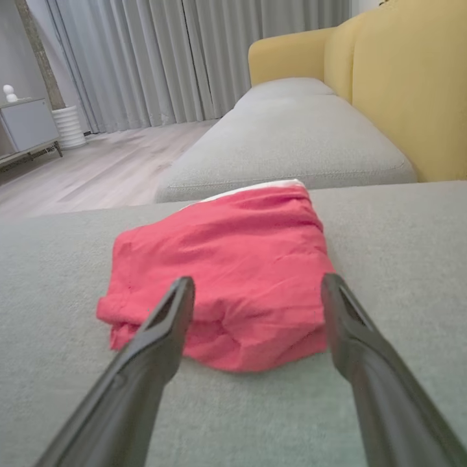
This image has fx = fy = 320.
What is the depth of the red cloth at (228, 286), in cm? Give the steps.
Real span ≈ 16.3 cm
Endpoints: (101, 319), (329, 261)
Span in the image = √((329 - 101)² + (319 - 261)²) = 235 px
Depth = focal length · real span / span in the image = 320 · 16.3 / 235 = 22.2 cm
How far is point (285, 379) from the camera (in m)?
0.194
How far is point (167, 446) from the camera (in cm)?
17.1
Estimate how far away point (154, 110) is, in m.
3.504
